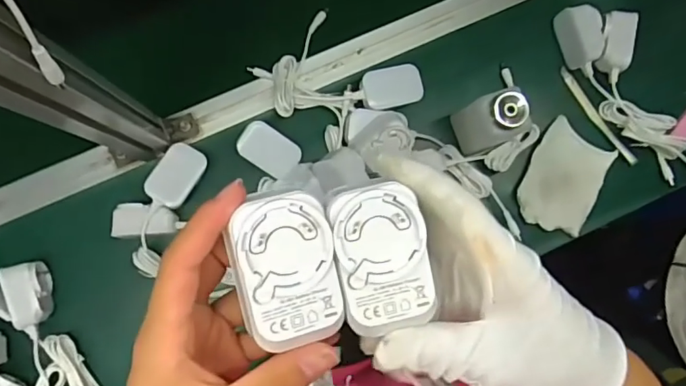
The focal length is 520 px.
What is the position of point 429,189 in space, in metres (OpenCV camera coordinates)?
(0.038, -0.001, 0.228)

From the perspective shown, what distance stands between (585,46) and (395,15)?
0.232 meters

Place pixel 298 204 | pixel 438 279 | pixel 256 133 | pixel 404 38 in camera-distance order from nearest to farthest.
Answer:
pixel 298 204 < pixel 438 279 < pixel 256 133 < pixel 404 38

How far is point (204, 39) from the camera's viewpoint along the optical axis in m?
0.695

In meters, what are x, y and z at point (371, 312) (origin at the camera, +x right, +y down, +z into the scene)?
(0.012, 0.052, 0.226)

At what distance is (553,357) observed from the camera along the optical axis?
0.231 meters

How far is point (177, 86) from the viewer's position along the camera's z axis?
69.7 cm

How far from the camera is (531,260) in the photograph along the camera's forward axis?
0.235m

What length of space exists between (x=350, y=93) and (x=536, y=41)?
0.251 meters

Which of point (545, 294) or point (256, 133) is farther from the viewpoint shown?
point (256, 133)

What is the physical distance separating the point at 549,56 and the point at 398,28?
0.194m

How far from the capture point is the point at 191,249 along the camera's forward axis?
0.215 metres

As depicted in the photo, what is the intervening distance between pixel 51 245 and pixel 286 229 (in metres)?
0.501

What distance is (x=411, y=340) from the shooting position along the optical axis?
0.750 feet

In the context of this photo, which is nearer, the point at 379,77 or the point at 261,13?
the point at 379,77

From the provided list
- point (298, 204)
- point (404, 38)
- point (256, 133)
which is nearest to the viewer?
point (298, 204)

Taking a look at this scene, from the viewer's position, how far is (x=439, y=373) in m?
0.237

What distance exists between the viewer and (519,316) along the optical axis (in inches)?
9.04

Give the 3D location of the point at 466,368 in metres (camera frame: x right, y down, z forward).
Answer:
(0.055, 0.078, 0.234)

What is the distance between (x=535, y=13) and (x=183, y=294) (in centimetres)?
60.2

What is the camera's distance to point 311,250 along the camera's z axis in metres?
0.221

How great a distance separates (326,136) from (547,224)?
0.285m

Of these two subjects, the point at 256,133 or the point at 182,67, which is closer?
the point at 256,133
